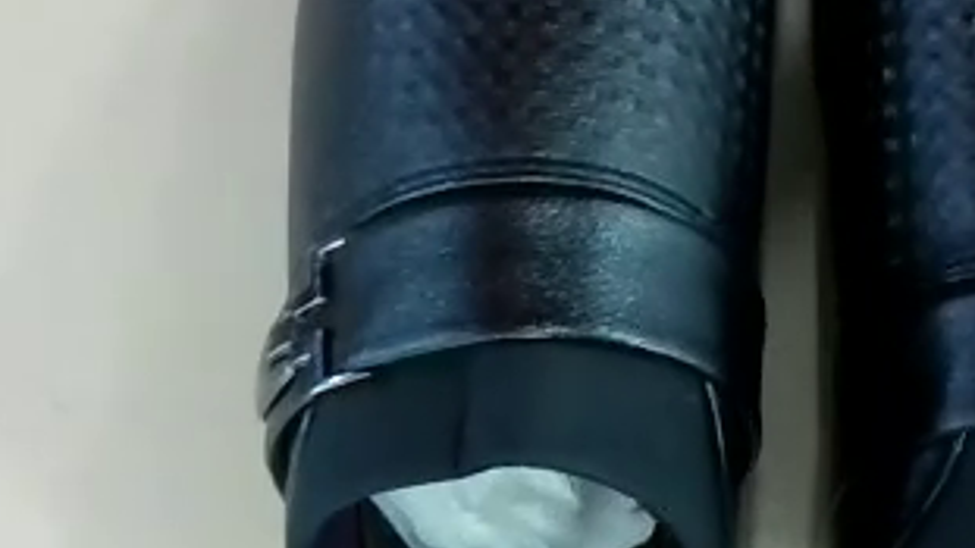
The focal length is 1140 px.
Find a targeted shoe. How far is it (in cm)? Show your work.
Location: (531, 42)
Opposite edges: (290, 278), (760, 294)
Apparent span = √((760 − 290)² + (294 − 278)²) = 470 px
Physical span ≈ 7.2 cm
Depth = focal length × physical span / apparent span = 1140 × 7.2 / 470 = 17.5 cm
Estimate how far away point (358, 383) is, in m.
0.155
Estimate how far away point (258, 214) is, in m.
0.235
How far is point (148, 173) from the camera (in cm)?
23.3
